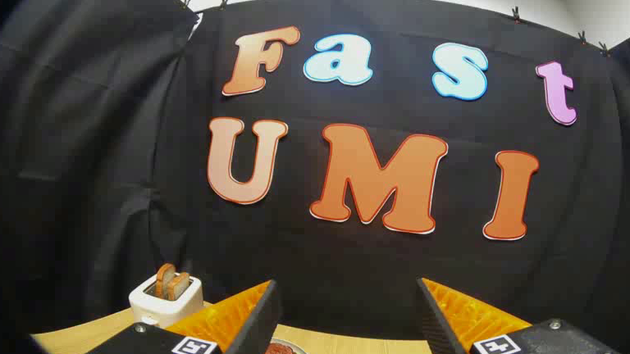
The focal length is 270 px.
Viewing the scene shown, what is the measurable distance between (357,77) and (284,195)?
1.587 ft

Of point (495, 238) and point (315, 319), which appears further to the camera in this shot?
point (315, 319)

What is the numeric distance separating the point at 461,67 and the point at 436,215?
54.3 centimetres

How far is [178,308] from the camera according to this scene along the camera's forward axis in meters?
0.43

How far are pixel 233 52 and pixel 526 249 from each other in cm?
131.5

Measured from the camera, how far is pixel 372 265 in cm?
74.7

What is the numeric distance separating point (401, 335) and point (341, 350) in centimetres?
26.2

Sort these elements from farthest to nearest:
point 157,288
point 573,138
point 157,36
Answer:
point 157,36, point 573,138, point 157,288

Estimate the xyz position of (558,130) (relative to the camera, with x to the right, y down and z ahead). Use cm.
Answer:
(77.3, -17.2, 58.9)

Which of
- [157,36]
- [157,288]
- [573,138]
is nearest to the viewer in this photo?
[157,288]

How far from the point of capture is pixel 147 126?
2.986 ft

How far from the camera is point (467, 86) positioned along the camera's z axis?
688 mm

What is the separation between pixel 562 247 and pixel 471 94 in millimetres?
664

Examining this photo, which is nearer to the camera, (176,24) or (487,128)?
(487,128)

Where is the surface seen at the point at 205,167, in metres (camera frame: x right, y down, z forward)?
(-0.404, -0.038, 0.932)

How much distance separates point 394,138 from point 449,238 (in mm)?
374

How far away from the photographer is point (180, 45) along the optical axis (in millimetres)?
942

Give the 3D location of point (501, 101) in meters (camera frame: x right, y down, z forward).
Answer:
(0.569, -0.273, 0.654)

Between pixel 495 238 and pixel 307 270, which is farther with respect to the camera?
pixel 307 270

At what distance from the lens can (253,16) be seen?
3.009 feet

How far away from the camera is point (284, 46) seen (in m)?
0.87

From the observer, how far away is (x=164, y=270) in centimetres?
49.6

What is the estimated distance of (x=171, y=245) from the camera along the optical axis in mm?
949
